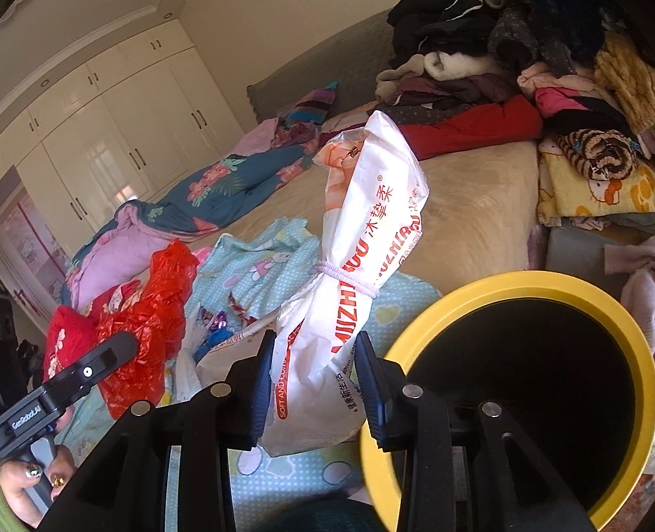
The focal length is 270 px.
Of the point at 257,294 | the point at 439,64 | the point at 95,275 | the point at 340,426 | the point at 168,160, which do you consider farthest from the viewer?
the point at 168,160

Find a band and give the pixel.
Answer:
(349, 278)

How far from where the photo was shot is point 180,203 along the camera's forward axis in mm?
1012

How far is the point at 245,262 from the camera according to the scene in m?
0.534

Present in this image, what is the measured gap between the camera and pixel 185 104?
7.441 ft

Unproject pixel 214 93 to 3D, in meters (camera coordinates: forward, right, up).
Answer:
(2.435, -1.265, 1.986)

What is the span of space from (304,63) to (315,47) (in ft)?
0.463

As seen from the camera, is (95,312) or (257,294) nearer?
(257,294)

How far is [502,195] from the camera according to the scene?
0.417 m

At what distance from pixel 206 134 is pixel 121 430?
3167mm

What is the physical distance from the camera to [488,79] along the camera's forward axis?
0.525 m

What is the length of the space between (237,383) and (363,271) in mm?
67

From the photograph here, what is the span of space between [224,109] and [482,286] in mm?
3246

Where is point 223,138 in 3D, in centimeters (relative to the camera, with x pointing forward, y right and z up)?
(267.8, -116.0, 145.7)

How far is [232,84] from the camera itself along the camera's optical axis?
7.493 feet

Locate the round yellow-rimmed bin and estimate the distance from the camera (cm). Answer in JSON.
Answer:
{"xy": [526, 283], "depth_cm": 21.6}

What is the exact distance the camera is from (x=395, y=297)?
0.305 meters

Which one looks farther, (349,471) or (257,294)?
(257,294)

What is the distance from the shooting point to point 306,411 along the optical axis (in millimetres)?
102
